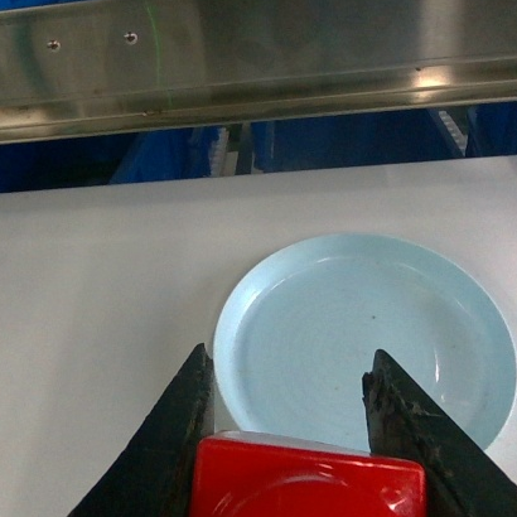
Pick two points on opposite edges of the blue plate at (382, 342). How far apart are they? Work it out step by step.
Real span: about 18.6 cm
Edges: (213, 342), (512, 342)
Span in the image = 512 - 213 = 299 px
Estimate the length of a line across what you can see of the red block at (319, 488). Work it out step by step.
Real span: about 3.3 cm
Edges: (192, 488), (425, 488)
Span in the image = 425 - 192 = 233 px
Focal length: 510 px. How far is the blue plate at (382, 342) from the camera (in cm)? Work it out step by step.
Distance = focal length * real span / span in the image = 510 * 18.6 / 299 = 31.7 cm
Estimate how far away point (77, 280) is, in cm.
40.9
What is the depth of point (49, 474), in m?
0.30
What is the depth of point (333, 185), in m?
0.45
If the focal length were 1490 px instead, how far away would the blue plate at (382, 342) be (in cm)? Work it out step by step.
Distance = focal length * real span / span in the image = 1490 * 18.6 / 299 = 92.7 cm
